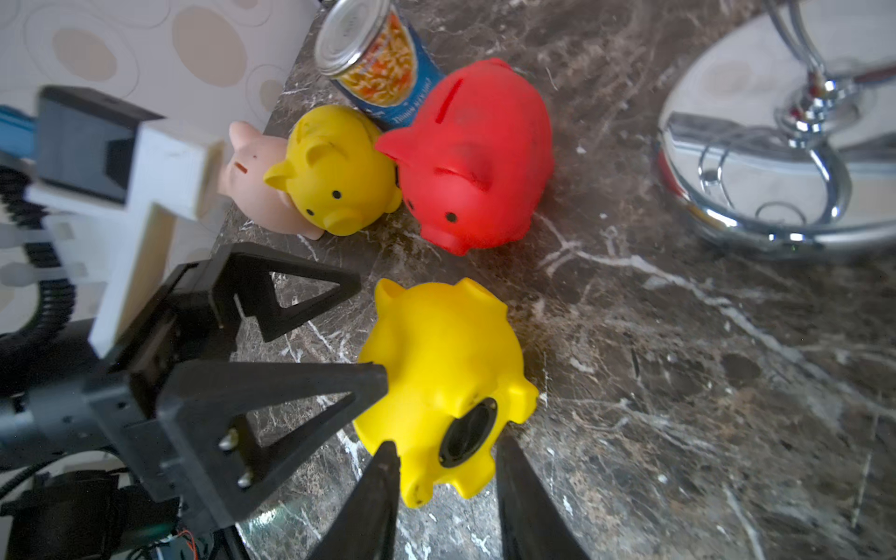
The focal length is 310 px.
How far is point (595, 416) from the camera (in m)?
0.200
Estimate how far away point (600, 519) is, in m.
0.186
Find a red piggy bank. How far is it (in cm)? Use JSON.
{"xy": [474, 158], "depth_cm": 17.1}
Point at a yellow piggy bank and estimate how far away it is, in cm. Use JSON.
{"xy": [334, 176], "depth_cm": 26.9}
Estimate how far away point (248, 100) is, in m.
0.581
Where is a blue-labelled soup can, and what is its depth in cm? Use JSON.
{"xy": [371, 55], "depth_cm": 25.0}
